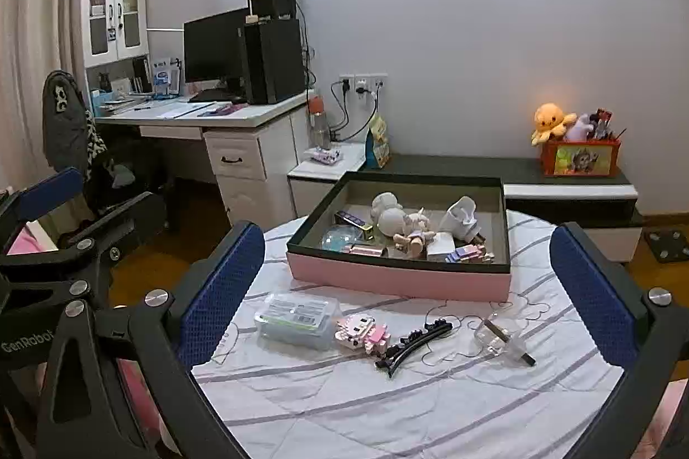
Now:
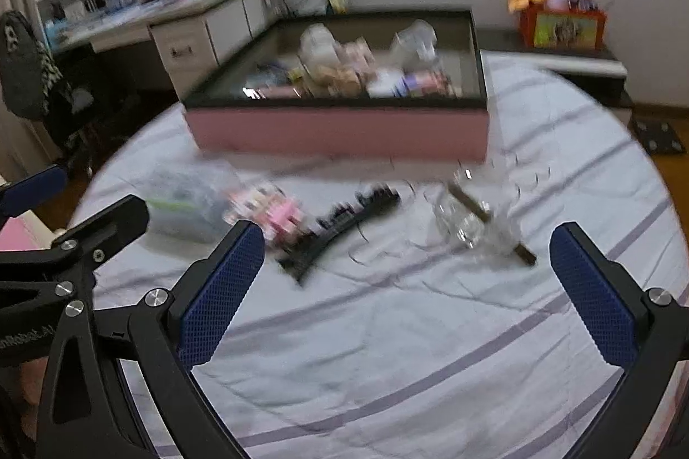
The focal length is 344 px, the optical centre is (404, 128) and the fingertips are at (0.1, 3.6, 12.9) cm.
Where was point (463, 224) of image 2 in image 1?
[492, 342]
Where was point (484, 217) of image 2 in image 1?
[505, 338]
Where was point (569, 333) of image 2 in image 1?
[551, 402]
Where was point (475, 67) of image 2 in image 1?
[503, 234]
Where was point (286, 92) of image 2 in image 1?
[369, 250]
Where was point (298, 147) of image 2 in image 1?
[378, 288]
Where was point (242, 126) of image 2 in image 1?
[335, 269]
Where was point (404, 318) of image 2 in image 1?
[456, 395]
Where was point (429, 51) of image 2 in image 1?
[471, 220]
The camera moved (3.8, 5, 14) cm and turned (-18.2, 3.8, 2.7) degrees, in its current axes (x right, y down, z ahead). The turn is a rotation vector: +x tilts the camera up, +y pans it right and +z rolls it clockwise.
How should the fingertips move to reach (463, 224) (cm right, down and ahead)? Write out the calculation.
Same point in image 1: (492, 342)
Lens distortion: too large to triangulate
Estimated depth ~ 20.5 cm
Right of the camera ~ 3.7 cm
Down from the camera ~ 6.0 cm
From the fingertips = (right, down, depth) - fingertips = (3.7, 6.0, 20.5) - (0.1, 3.6, 12.9) = (3.6, 2.4, 7.6) cm
Between the fingers? no
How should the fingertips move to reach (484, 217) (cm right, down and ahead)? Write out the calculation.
Same point in image 1: (505, 338)
Lens distortion: too large to triangulate
Estimated depth ~ 19.5 cm
Right of the camera ~ 4.7 cm
Down from the camera ~ 5.3 cm
From the fingertips = (right, down, depth) - fingertips = (4.7, 5.3, 19.5) - (0.1, 3.6, 12.9) = (4.6, 1.7, 6.6) cm
Between the fingers? no
